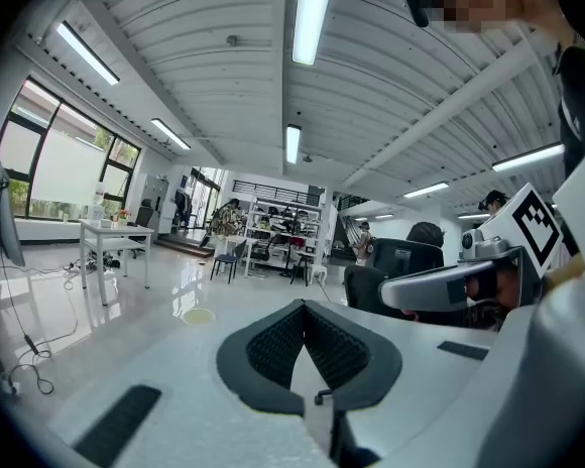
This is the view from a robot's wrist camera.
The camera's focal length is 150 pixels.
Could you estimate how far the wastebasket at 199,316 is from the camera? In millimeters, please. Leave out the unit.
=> 1401
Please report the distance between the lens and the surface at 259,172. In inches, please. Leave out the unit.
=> 173.6
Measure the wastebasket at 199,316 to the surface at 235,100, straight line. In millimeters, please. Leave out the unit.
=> 2941
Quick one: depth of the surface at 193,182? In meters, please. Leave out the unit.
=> 5.093
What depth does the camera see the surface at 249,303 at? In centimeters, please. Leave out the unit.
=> 206.5
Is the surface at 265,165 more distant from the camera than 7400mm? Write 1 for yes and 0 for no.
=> 0
